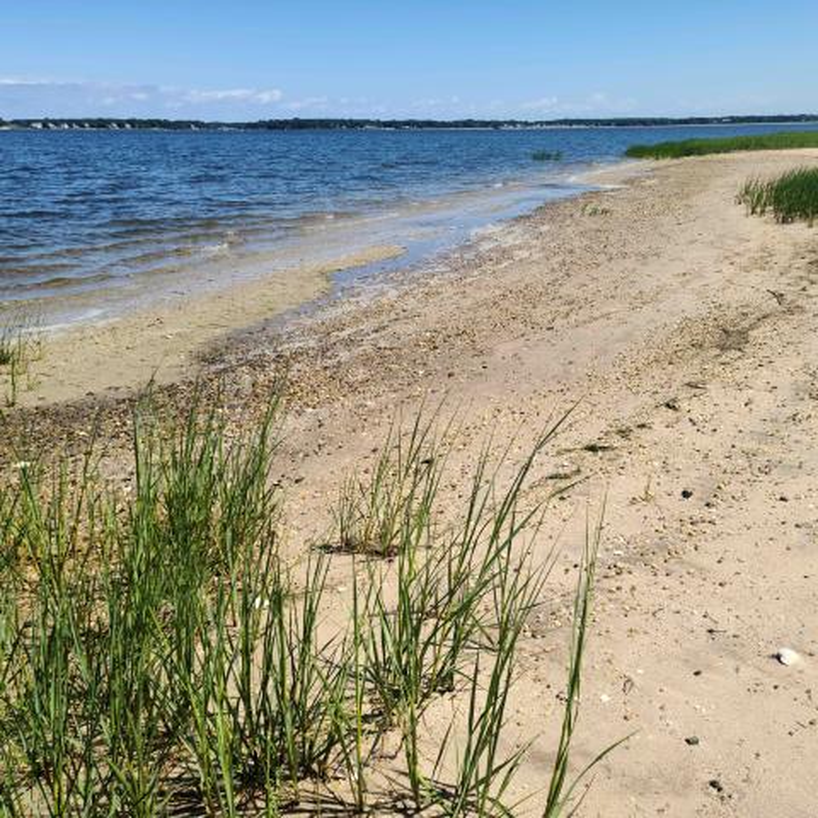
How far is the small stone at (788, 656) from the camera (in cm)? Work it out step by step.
Endpoints: (775, 656), (800, 656)
True span: about 9.8 cm
Apparent span = 800 - 775 = 25 px
Focal length: about 800 px
Distance = focal length * true span / apparent span = 800 * 9.8 / 25 = 313.6 cm
